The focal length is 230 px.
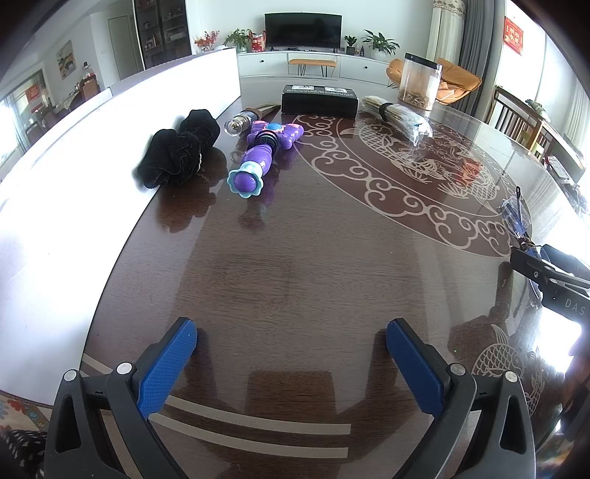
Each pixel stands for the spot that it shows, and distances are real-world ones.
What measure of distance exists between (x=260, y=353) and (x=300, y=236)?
7.8 cm

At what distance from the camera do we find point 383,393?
0.093 metres

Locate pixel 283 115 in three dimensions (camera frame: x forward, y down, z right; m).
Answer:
(0.263, -0.188, -0.008)

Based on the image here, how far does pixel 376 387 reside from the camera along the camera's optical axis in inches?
3.73

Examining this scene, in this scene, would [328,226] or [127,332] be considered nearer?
[127,332]

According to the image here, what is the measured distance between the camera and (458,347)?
101 mm

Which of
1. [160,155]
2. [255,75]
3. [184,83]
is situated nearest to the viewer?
[160,155]

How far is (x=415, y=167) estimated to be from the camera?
19.9cm

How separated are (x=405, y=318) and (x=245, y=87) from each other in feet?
1.628

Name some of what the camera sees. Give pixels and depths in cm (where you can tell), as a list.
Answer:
- purple toy wand [258,155]: 15.7 cm
- clear jar [420,83]
- small glass bottle [240,123]
- white board [92,155]
- black box [319,100]: 24.5 cm

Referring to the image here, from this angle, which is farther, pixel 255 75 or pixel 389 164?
pixel 255 75

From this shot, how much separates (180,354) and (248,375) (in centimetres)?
3.5

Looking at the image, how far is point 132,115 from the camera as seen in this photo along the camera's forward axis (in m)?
0.118

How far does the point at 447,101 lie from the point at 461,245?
6.572 ft

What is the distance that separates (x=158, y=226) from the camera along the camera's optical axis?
6.14 inches

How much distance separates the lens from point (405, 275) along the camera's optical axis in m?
0.130

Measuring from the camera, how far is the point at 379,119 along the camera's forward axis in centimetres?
26.9

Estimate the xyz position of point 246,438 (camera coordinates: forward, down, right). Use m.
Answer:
(0.082, 0.088, -0.021)
